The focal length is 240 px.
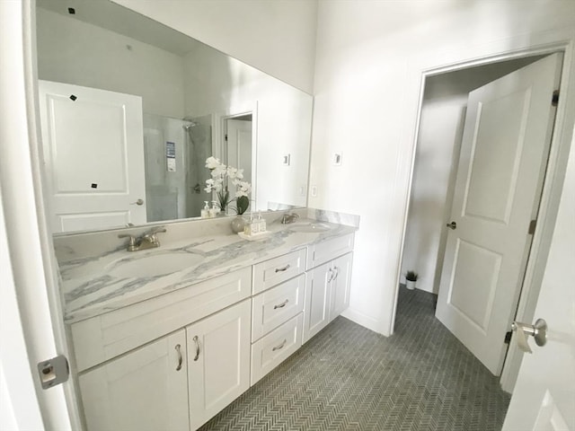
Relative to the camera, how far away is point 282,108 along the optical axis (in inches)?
79.6

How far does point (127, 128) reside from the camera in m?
1.24

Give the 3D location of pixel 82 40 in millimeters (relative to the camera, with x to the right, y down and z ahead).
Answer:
(-918, -782, 1055)

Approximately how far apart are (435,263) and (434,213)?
58 centimetres

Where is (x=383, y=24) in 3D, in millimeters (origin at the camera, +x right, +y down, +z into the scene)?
(709, -1415, 1748)

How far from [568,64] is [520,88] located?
265mm

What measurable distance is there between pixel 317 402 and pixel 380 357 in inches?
24.6

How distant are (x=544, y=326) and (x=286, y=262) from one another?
1043 millimetres

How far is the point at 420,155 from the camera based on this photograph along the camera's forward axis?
274cm

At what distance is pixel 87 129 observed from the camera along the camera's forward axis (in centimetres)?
112

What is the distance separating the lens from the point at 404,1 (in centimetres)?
164

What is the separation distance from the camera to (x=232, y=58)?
5.06 feet

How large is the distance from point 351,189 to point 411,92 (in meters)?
0.81

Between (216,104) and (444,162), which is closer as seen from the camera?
(216,104)

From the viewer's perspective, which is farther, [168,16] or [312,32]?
[312,32]

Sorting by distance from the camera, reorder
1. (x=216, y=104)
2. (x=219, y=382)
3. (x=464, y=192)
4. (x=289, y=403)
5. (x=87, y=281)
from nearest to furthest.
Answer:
1. (x=87, y=281)
2. (x=219, y=382)
3. (x=289, y=403)
4. (x=216, y=104)
5. (x=464, y=192)

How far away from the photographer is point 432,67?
5.17 ft

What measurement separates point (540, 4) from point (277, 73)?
5.03 feet

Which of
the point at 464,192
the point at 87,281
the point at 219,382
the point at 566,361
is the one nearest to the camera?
the point at 566,361

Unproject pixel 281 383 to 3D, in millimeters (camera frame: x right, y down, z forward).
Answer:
(-36, 1051, 1471)

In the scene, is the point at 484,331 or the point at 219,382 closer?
the point at 219,382

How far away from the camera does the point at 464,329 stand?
1.86 metres

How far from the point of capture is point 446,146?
2561mm
